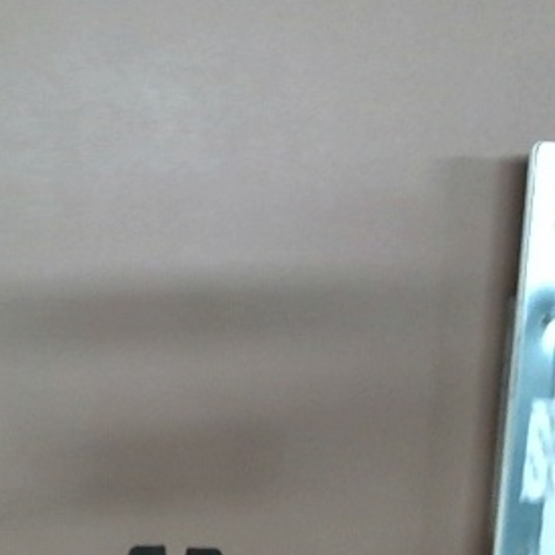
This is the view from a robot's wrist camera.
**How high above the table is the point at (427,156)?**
approximately 0.000 meters

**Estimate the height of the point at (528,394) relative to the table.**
approximately 0.033 meters

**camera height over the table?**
approximately 0.393 meters

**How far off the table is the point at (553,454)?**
approximately 0.033 meters

